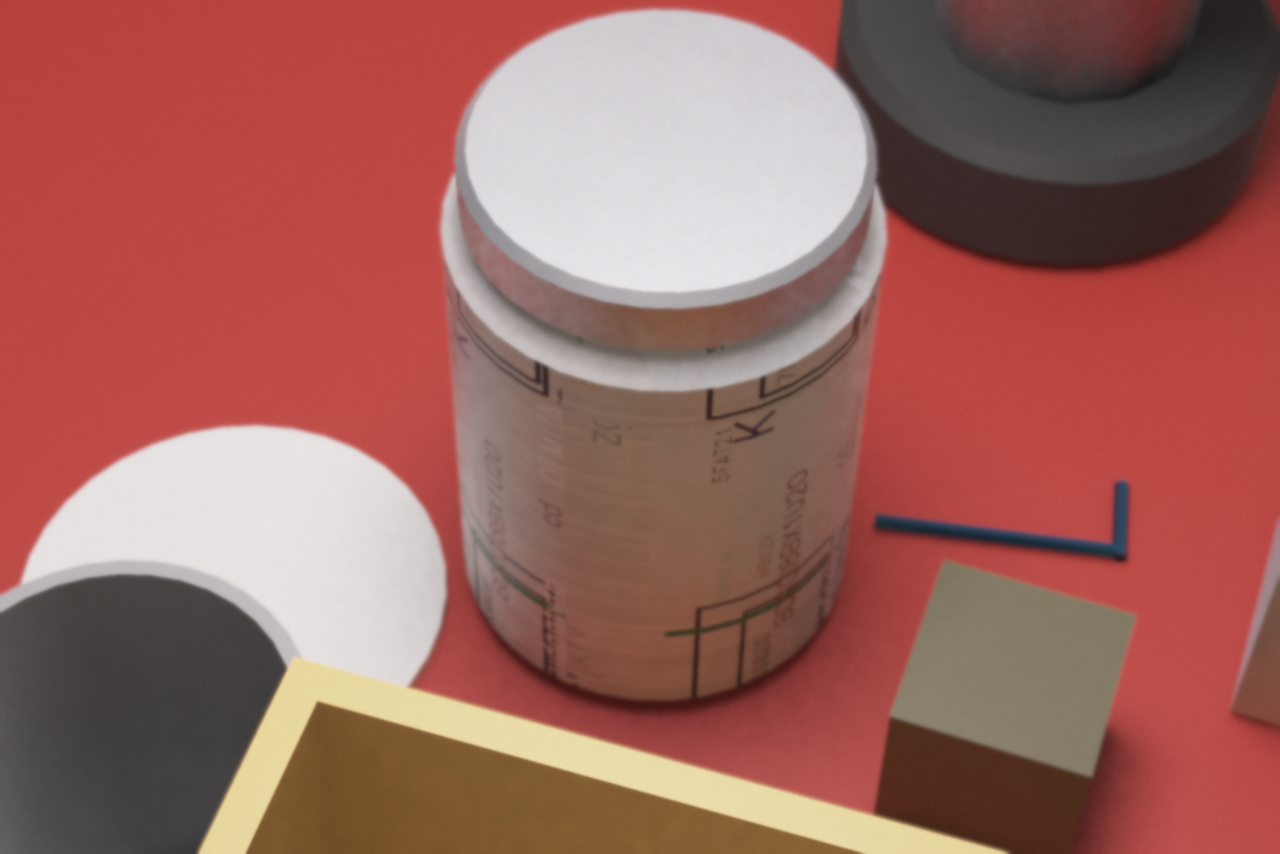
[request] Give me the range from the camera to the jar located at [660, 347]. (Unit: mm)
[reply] 429 mm
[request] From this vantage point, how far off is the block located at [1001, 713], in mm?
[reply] 469 mm
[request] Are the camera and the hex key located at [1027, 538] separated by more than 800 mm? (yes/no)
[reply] no
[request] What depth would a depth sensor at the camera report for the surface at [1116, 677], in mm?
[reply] 474 mm
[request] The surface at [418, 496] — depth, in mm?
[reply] 550 mm
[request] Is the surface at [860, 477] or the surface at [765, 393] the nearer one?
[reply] the surface at [765, 393]
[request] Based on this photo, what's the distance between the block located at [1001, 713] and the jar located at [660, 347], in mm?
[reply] 103 mm
